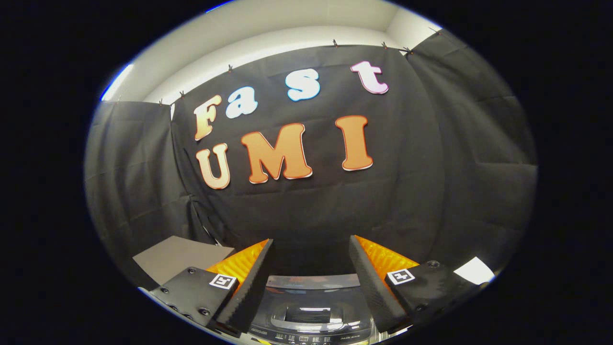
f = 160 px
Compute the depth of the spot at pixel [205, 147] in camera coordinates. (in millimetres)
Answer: 943 millimetres
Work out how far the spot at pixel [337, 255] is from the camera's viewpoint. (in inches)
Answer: 35 inches
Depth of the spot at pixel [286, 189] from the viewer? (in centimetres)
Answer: 86 centimetres
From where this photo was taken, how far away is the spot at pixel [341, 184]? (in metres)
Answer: 0.81 metres
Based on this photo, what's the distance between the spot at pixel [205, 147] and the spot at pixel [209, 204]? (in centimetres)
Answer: 52 centimetres
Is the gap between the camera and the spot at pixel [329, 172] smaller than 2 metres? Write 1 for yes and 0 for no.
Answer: 1
